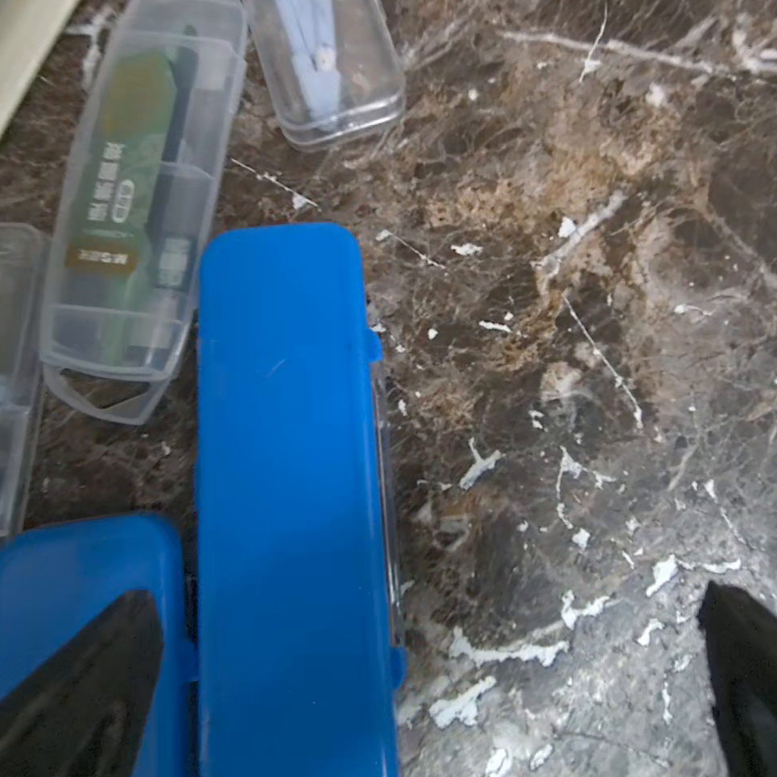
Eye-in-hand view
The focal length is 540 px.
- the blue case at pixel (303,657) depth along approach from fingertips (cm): 3
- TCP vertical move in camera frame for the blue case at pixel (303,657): down
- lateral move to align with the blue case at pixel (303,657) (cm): left: 3
